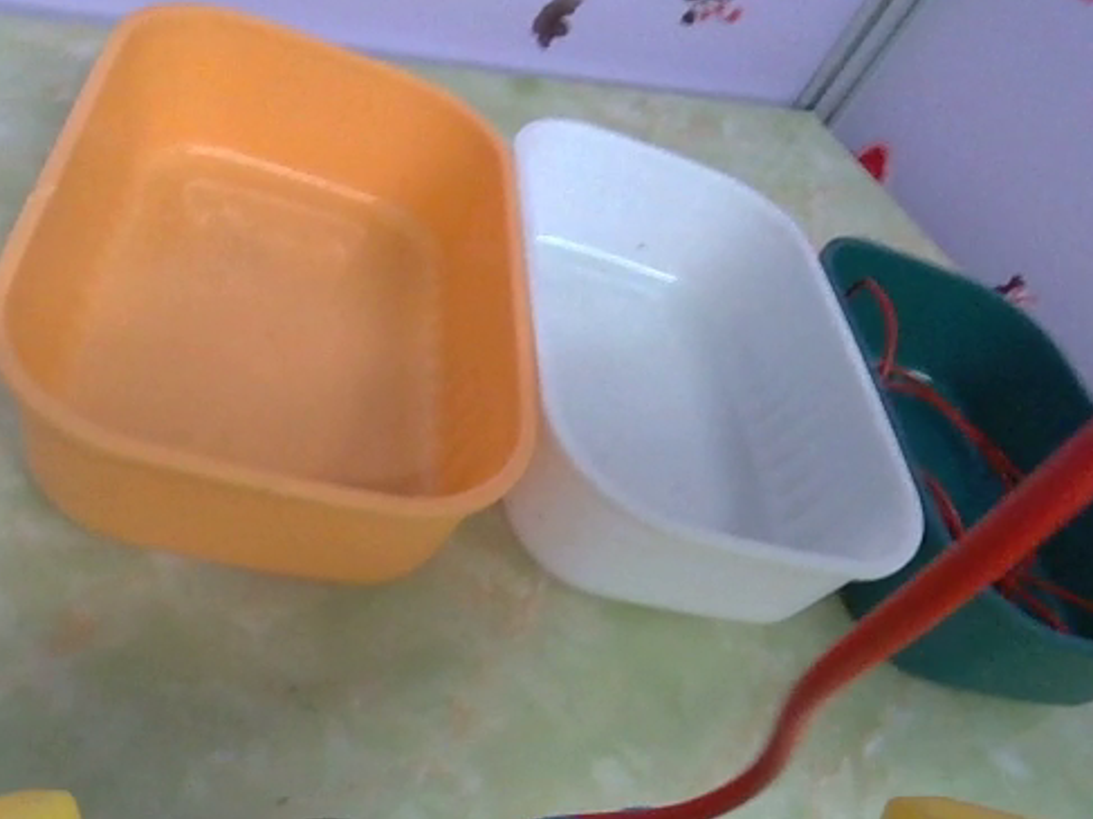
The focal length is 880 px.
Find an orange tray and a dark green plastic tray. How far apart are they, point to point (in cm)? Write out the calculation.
Orange tray: pixel (259, 324), depth ≈ 35.4 cm
Dark green plastic tray: pixel (984, 351), depth ≈ 50.4 cm
Difference across the image ≈ 38.2 cm
Depth difference = 50.4 - 35.4 = 15.0 cm
Total distance = √(difference across the image² + depth difference²) = √(38.2² + 15.0²) = 41.0 cm
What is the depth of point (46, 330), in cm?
27.9
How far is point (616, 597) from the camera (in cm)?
33.3
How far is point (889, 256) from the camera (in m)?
0.471
